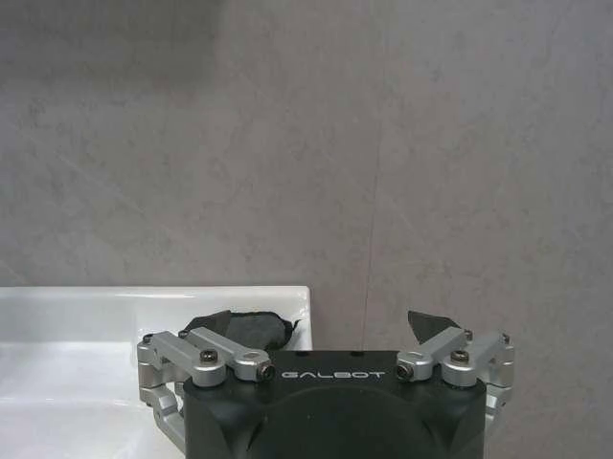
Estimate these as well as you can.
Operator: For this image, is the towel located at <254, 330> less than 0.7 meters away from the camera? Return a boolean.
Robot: True
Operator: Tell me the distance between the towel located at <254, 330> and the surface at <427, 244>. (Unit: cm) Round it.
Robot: Approximately 25 centimeters.
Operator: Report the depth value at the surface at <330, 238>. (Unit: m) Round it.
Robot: Roughly 0.48 meters from the viewpoint.
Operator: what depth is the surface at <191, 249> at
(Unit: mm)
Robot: Looks like 475 millimeters.
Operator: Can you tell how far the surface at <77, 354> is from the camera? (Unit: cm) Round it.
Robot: Roughly 47 centimeters.
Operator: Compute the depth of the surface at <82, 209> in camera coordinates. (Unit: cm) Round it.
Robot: Somewhere near 45 centimeters.
